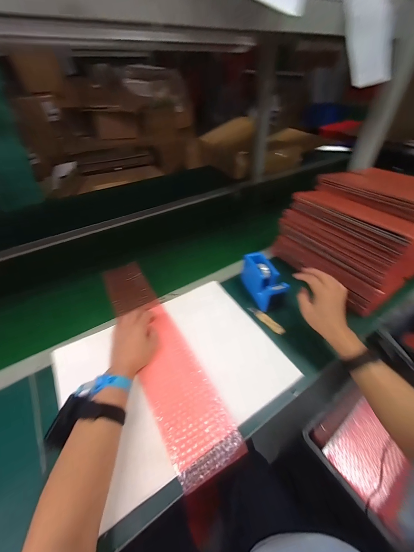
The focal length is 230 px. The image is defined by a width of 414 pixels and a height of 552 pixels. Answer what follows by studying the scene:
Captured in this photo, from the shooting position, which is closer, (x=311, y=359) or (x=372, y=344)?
(x=372, y=344)

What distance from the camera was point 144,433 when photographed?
0.375 meters

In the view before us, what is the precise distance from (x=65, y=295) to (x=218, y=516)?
0.743m

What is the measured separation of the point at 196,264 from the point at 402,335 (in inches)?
41.13

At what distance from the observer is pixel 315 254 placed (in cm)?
59.0

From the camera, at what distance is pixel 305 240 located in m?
0.597

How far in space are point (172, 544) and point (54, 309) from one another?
2.203ft

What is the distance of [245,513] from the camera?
0.554 metres

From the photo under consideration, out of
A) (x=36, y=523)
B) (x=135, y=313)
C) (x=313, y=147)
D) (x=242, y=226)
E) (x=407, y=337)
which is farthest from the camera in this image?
(x=313, y=147)

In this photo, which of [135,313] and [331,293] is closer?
[331,293]

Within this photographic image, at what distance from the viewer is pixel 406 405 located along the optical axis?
1.110ft

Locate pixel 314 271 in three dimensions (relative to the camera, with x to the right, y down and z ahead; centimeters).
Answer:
(21.5, -0.8, 46.9)

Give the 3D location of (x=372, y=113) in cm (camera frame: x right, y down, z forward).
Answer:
(47.2, -46.3, 66.6)

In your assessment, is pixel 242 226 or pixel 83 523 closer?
pixel 83 523

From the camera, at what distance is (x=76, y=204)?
83.77 inches

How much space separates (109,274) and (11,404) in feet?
1.263

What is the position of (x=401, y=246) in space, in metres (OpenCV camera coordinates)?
(0.361, -0.055, 0.433)

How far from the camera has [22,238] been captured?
2036 millimetres

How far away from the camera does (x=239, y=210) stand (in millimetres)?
960

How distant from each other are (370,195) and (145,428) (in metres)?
0.674

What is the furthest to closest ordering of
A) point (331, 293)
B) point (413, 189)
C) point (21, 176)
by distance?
1. point (21, 176)
2. point (413, 189)
3. point (331, 293)

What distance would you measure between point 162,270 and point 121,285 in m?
0.411

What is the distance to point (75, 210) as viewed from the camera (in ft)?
7.054
